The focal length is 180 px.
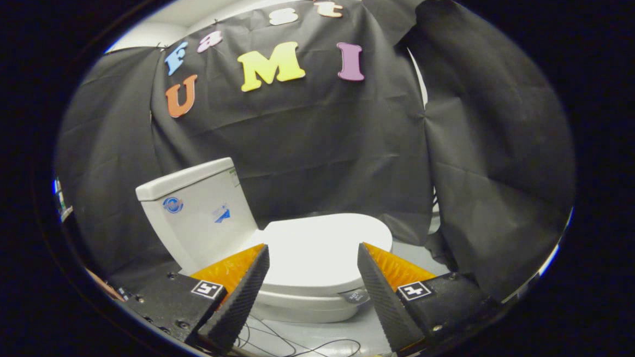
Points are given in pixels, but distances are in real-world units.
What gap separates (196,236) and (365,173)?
3.104 ft

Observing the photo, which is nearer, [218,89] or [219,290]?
[219,290]

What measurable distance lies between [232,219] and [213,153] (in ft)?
2.311

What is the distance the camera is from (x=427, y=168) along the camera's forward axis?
88.5cm

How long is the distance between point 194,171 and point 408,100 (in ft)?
3.468

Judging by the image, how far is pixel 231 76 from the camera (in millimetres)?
823

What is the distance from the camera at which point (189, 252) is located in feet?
1.069

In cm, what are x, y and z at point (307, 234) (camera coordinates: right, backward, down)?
(-2.8, -47.5, 18.4)

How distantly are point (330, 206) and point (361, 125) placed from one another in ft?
2.038

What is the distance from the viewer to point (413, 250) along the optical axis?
2.776 ft

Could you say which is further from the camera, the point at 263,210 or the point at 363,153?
the point at 263,210

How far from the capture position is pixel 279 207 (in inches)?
46.96

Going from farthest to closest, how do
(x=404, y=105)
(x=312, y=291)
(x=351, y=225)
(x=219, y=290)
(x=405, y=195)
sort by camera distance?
(x=405, y=195)
(x=404, y=105)
(x=351, y=225)
(x=312, y=291)
(x=219, y=290)

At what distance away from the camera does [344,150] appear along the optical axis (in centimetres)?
102.0

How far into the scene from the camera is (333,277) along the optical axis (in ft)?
0.973

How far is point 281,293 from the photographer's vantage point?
0.311m

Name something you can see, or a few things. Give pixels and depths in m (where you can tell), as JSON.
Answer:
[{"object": "white toilet lid", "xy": [321, 251]}, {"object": "black cloth wall", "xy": [318, 142], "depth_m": 1.004}]

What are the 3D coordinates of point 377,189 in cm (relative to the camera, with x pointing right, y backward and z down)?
(37.6, -105.9, 8.1)
